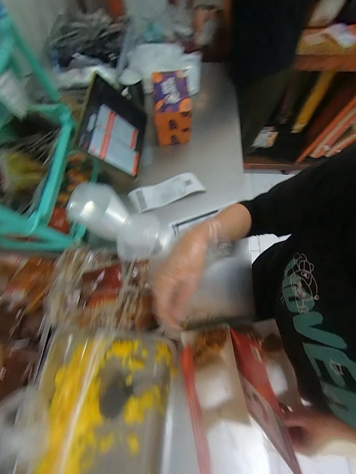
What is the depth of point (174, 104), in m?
0.489
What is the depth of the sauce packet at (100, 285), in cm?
37.0
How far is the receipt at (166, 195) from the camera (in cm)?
50.8
